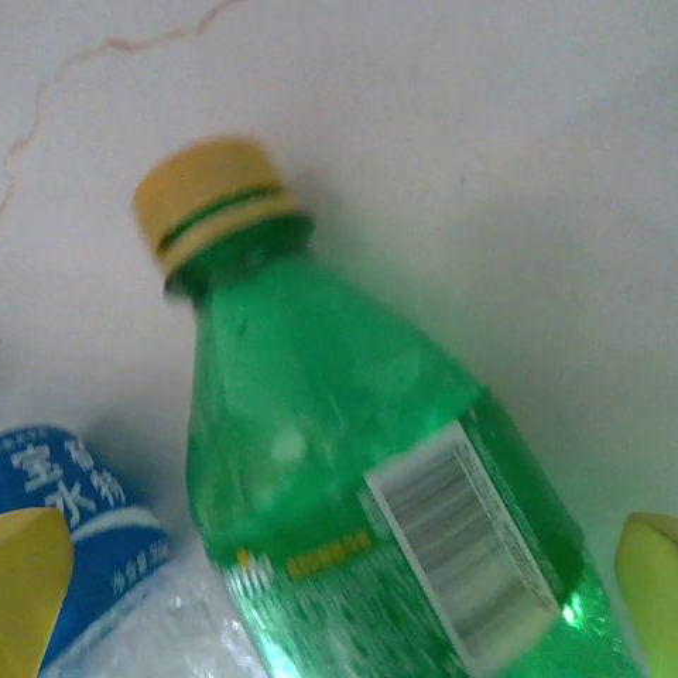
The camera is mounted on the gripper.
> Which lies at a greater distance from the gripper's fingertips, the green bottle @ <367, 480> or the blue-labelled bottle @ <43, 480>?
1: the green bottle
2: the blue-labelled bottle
2
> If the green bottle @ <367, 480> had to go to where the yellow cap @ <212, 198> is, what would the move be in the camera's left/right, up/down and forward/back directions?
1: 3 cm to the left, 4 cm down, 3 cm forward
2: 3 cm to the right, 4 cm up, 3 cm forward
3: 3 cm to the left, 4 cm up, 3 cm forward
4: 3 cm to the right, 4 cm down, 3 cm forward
3
